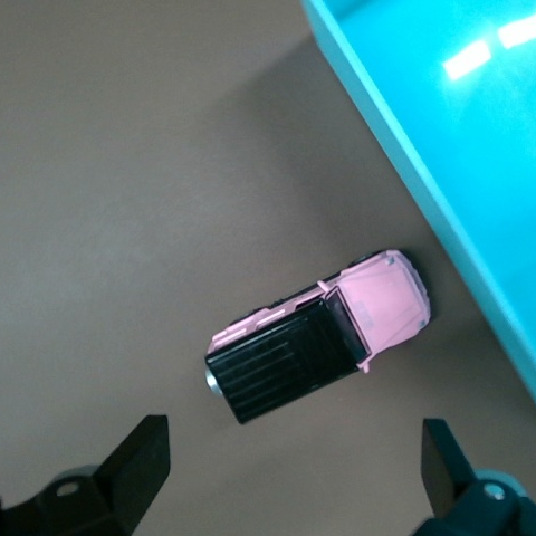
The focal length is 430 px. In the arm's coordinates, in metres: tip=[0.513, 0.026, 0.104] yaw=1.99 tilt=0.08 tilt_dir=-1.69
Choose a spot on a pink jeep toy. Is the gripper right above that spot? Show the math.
Pink jeep toy: at (318, 335)
Going straight down, the gripper lands at: (312, 378)
Offset right in the picture ≈ 0.003 m
Offset up in the picture ≈ 0.023 m
Picture right, in the arm's axes = (cos(yaw), sin(yaw)) = (cos(1.99), sin(1.99)) = (-0.407, 0.913)
Picture up, in the arm's axes = (-sin(yaw), cos(yaw)) = (-0.913, -0.407)
Move = offset right * picture right + offset up * picture up = 0.003 * (-0.407, 0.913) + 0.023 * (-0.913, -0.407) = (-0.022, -0.007) m
Target = tip + move = (0.513, 0.026) + (-0.022, -0.007) = (0.491, 0.019) m
Length of the move = sqrt((-0.022)^2 + (-0.007)^2) = 0.023 m
Lined up (within 0.02 m)? 0.023 >= 0.02, so no
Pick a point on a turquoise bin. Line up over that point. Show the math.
Turquoise bin: at (524, 117)
Going straight down, the gripper lands at: (312, 378)
Offset right in the picture ≈ 0.121 m
Offset up in the picture ≈ 0.138 m
Picture right, in the arm's axes = (cos(yaw), sin(yaw)) = (cos(1.99), sin(1.99)) = (-0.407, 0.913)
Picture up, in the arm's axes = (-sin(yaw), cos(yaw)) = (-0.913, -0.407)
Move = offset right * picture right + offset up * picture up = 0.121 * (-0.407, 0.913) + 0.138 * (-0.913, -0.407) = (-0.175, 0.054) m
Target = tip + move = (0.513, 0.026) + (-0.175, 0.054) = (0.338, 0.080) m
Length of the move = sqrt((-0.175)^2 + 0.054^2) = 0.183 m
Lined up already (within 0.02 m)? 0.183 >= 0.02, so no
